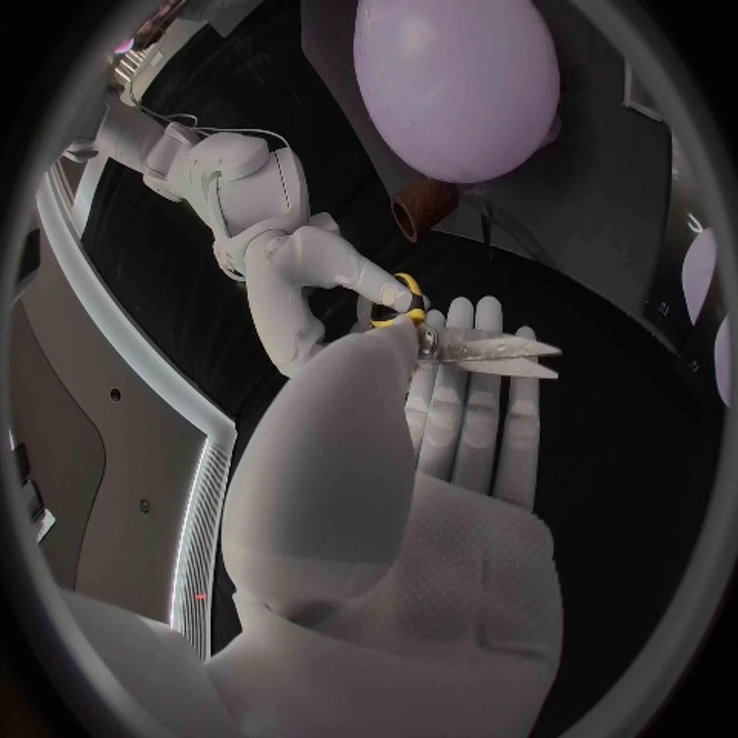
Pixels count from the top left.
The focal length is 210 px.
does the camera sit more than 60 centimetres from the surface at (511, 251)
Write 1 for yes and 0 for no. 0
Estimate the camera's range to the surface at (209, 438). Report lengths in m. About 1.16 metres.
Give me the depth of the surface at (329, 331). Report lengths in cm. About 115 centimetres.
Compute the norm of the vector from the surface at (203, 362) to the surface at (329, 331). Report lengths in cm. About 94 centimetres.
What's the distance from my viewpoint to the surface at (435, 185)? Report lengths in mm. About 307 millimetres.
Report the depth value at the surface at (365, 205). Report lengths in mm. About 1035 millimetres.
